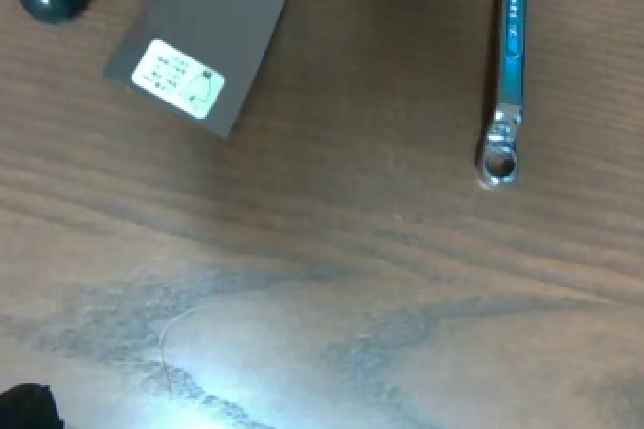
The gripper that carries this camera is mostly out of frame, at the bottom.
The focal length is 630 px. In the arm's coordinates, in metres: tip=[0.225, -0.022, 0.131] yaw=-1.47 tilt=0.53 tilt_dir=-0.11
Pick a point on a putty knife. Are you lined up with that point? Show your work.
Putty knife: at (192, 52)
Going straight down, the gripper lands at: (316, 313)
Offset right in the picture ~ -0.048 m
Offset up in the picture ~ 0.095 m
Picture right, in the arm's axes = (cos(yaw), sin(yaw)) = (cos(-1.47), sin(-1.47)) = (0.101, -0.995)
Picture up, in the arm's axes = (-sin(yaw), cos(yaw)) = (0.995, 0.101)
Move = offset right * picture right + offset up * picture up = -0.048 * (0.101, -0.995) + 0.095 * (0.995, 0.101) = (0.090, 0.057) m
New position = tip + move = (0.225, -0.022) + (0.090, 0.057) = (0.315, 0.035) m
Length of the move = sqrt(0.090**2 + 0.057**2) = 0.107 m
Lined up (within 0.02 m)? 0.107 >= 0.02, so no
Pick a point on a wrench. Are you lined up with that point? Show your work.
Wrench: at (499, 146)
Going straight down, the gripper lands at: (316, 313)
Offset right in the picture ~ 0.068 m
Offset up in the picture ~ 0.065 m
Picture right, in the arm's axes = (cos(yaw), sin(yaw)) = (cos(-1.47), sin(-1.47)) = (0.101, -0.995)
Picture up, in the arm's axes = (-sin(yaw), cos(yaw)) = (0.995, 0.101)
Move = offset right * picture right + offset up * picture up = 0.068 * (0.101, -0.995) + 0.065 * (0.995, 0.101) = (0.072, -0.061) m
New position = tip + move = (0.225, -0.022) + (0.072, -0.061) = (0.297, -0.083) m
Length of the move = sqrt(0.072**2 + (-0.061)**2) = 0.094 m
Lined up (within 0.02 m)? 0.094 >= 0.02, so no
